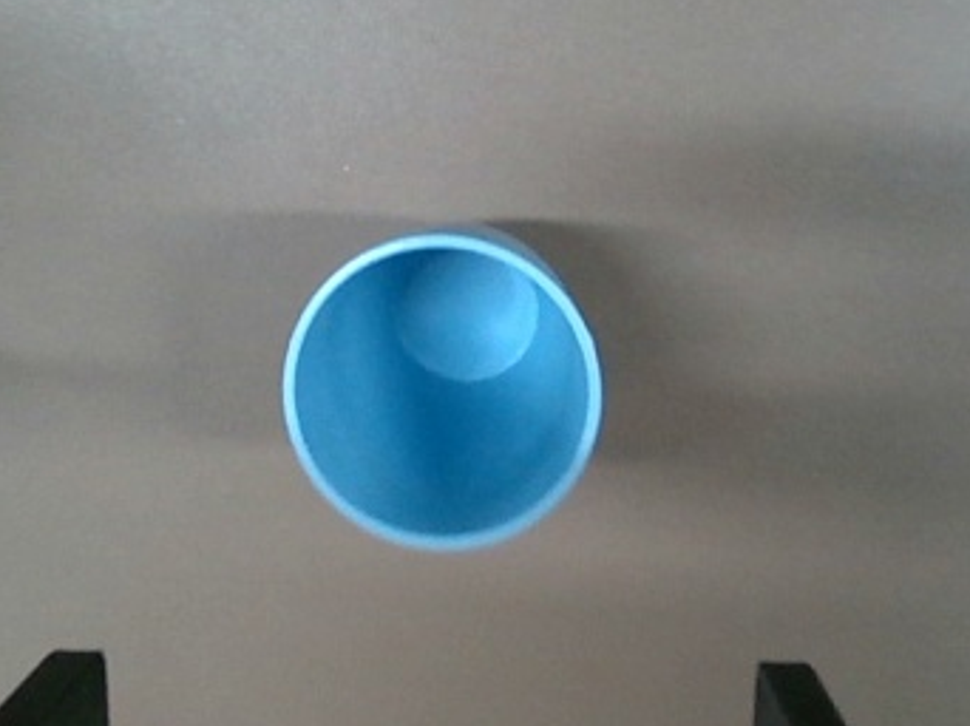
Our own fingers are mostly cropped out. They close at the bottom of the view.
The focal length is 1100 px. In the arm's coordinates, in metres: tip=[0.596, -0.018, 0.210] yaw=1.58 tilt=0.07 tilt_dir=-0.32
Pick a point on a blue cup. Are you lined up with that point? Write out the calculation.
Blue cup: pixel (441, 358)
Where the gripper would land: (485, 406)
Offset right in the image ≈ -0.016 m
Offset up in the image ≈ 0.011 m
Image right, in the arm's axes = (cos(yaw), sin(yaw)) = (cos(1.58), sin(1.58)) = (-0.009, 1.000)
Image up, in the arm's axes = (-sin(yaw), cos(yaw)) = (-1.000, -0.009)
Move = offset right · image right + offset up · image up = -0.016 · (-0.009, 1.000) + 0.011 · (-1.000, -0.009) = (-0.011, -0.016) m
New position = tip + move = (0.596, -0.018) + (-0.011, -0.016) = (0.585, -0.034) m
Length of the move = √((-0.011)² + (-0.016)²) = 0.019 m
Lined up (within 0.02 m)? 0.019 < 0.02, so yes
